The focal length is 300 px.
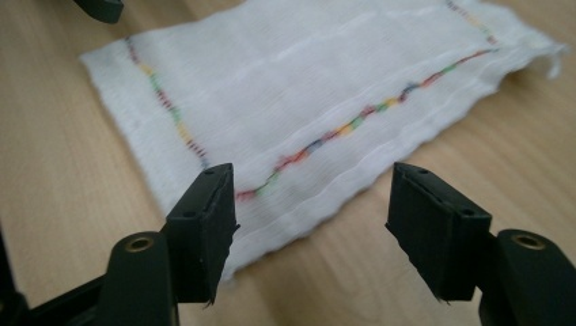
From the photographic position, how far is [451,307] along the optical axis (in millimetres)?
130

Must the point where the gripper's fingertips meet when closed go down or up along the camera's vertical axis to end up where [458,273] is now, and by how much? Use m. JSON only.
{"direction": "down", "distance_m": 0.019}

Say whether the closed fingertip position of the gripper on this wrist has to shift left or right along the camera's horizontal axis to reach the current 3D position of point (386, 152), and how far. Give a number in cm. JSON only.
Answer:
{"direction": "right", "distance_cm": 4.5}

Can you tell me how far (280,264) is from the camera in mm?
133

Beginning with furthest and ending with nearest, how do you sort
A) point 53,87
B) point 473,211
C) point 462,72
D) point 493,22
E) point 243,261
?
point 493,22 → point 462,72 → point 53,87 → point 243,261 → point 473,211

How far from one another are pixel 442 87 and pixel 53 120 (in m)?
0.225

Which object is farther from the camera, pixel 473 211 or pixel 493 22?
pixel 493 22

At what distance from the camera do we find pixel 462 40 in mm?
209

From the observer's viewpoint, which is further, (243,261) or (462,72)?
(462,72)

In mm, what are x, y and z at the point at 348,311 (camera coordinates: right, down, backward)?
(26, 64, -127)

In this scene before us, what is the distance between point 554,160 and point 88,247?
250 mm

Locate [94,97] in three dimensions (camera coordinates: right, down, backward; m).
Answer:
(-0.110, -0.037, -0.167)

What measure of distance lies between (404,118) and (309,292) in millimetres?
109

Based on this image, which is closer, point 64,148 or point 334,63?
point 64,148

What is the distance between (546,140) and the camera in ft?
0.582

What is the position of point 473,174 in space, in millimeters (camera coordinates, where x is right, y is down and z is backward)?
(103, 7, -162)

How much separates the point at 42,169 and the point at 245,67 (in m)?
0.121

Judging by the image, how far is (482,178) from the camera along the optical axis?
16.2cm

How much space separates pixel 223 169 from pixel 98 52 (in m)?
0.153

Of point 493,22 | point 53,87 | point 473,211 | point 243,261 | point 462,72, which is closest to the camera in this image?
point 473,211

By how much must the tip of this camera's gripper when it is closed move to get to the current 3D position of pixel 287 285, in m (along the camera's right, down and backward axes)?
(-0.009, 0.047, -0.017)

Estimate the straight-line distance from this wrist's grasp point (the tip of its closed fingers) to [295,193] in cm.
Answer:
3.8

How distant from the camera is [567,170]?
0.553ft

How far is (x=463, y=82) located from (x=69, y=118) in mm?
233

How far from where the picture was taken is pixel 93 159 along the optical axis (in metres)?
0.149

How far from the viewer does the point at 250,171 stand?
0.153 metres

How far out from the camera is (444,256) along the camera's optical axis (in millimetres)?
68
